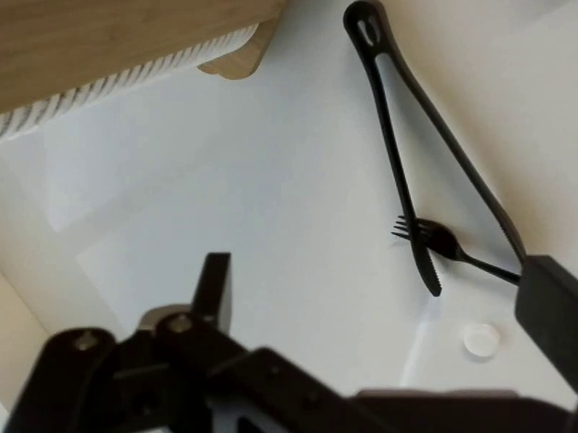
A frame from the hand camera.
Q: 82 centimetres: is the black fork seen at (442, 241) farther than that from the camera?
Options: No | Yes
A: No
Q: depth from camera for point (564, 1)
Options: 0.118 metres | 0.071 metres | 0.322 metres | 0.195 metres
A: 0.322 metres
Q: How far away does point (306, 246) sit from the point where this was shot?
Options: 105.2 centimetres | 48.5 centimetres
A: 48.5 centimetres
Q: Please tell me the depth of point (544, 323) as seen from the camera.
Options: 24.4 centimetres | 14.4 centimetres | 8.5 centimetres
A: 14.4 centimetres
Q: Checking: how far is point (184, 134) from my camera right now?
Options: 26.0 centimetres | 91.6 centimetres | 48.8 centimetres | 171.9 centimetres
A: 48.8 centimetres
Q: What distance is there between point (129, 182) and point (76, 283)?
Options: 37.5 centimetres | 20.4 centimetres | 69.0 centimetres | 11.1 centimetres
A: 20.4 centimetres
